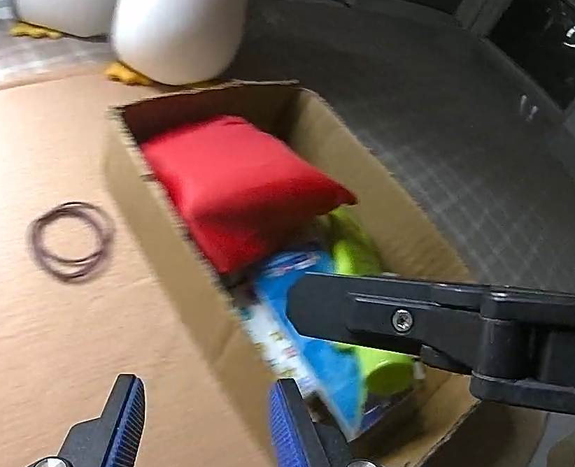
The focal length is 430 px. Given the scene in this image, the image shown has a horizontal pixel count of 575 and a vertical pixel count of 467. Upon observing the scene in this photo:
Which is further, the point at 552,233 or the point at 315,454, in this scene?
the point at 552,233

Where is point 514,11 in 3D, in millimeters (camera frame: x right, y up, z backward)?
(813, 765, -1199)

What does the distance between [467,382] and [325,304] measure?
211 millimetres

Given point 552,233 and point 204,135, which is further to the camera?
point 552,233

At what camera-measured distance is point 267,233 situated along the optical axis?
0.233 m

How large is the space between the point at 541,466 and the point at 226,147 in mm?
366

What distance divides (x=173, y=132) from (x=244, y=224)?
9.4 cm

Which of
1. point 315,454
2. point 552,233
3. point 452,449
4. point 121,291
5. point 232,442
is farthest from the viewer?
point 552,233

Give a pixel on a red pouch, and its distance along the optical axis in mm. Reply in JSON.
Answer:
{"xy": [240, 175], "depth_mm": 237}

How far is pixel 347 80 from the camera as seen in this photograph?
54.1cm

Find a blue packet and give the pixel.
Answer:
(317, 350)

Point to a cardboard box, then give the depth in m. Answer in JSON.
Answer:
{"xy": [128, 189], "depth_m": 0.236}

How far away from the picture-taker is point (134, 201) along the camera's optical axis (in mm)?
235

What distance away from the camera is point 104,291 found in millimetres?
232

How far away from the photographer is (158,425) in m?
0.200

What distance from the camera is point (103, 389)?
198mm

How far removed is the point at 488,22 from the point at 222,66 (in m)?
1.289

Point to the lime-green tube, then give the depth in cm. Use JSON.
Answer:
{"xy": [352, 252], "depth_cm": 26.1}

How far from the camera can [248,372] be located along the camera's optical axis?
0.616 feet

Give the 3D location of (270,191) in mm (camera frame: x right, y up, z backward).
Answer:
(-9, 22, -232)

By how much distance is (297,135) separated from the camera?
0.353m
